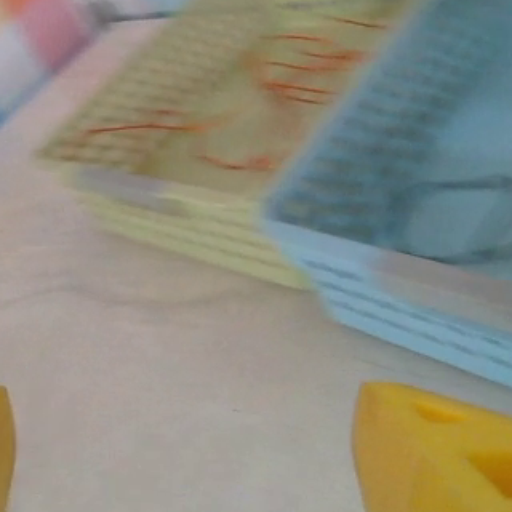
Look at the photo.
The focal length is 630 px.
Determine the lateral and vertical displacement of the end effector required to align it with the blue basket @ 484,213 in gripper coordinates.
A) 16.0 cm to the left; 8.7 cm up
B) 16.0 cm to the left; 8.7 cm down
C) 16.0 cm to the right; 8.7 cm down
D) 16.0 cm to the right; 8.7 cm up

C

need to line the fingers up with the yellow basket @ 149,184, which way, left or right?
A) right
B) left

B

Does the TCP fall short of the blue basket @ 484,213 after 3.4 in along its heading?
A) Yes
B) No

A

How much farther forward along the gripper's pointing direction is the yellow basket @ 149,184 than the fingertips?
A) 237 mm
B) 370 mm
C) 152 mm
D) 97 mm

A

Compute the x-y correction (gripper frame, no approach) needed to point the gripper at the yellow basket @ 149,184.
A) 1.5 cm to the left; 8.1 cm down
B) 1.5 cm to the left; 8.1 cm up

A

